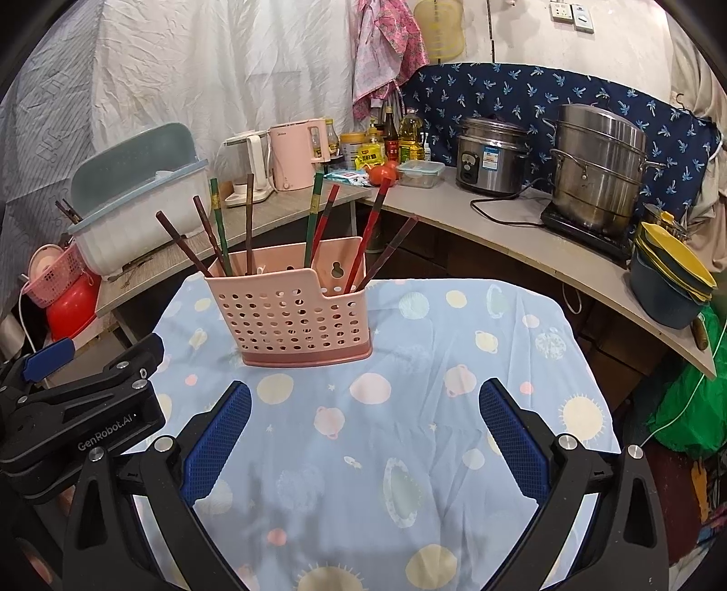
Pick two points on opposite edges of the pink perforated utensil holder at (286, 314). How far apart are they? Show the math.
True size ≈ 15.9 cm
Edge pixels: (281, 245), (295, 367)
Size in the image = √((295 - 281)² + (367 - 245)²) = 123 px
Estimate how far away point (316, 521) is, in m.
0.207
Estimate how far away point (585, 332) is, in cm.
58.4
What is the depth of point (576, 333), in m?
0.607
